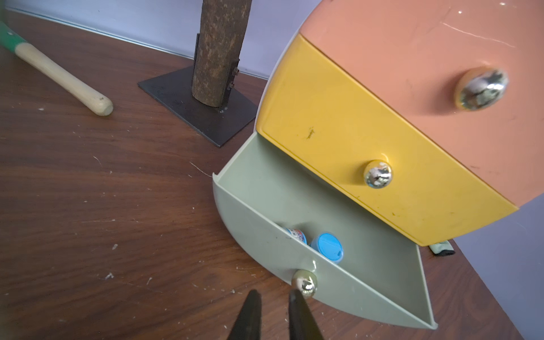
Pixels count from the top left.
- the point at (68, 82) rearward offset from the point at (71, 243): 2.1 inches
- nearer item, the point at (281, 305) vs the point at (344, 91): The point at (344, 91)
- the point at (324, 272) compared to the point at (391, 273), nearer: The point at (324, 272)
